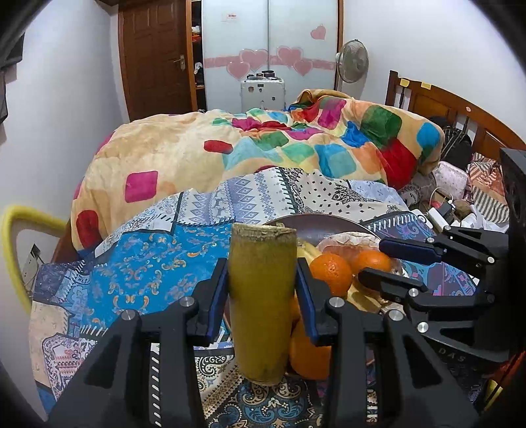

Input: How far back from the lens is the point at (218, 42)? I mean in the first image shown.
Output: 132.4 cm
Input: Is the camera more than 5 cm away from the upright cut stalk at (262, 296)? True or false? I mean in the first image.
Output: True
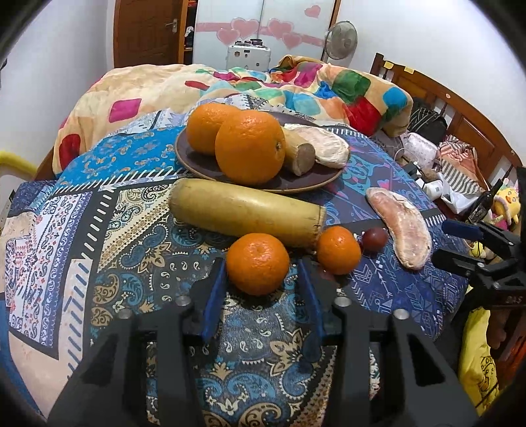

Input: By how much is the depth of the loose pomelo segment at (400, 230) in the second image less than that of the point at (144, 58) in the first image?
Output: 137.0 cm
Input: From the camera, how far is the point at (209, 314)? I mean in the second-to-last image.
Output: 7.3 cm
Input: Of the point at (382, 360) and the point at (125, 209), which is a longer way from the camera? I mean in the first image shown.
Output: The point at (125, 209)
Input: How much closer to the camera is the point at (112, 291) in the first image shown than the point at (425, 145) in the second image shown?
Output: 50.2 cm
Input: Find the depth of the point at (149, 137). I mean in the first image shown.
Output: 52.9 cm
